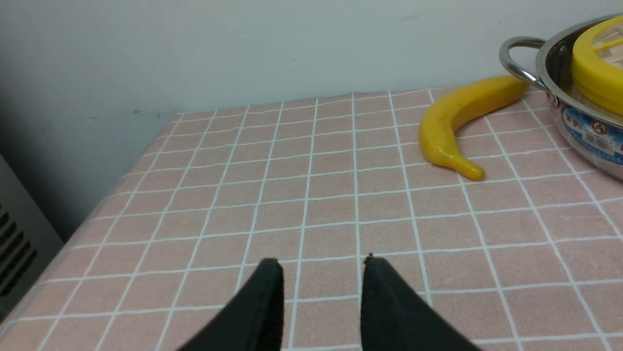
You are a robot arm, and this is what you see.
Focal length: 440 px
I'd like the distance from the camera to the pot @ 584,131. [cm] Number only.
33.8
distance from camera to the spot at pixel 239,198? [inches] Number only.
16.3
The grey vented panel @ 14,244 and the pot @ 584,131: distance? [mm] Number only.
620
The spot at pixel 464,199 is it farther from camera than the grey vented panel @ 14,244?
no
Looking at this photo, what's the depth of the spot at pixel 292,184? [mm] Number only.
417
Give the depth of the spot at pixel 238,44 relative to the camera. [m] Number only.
0.525
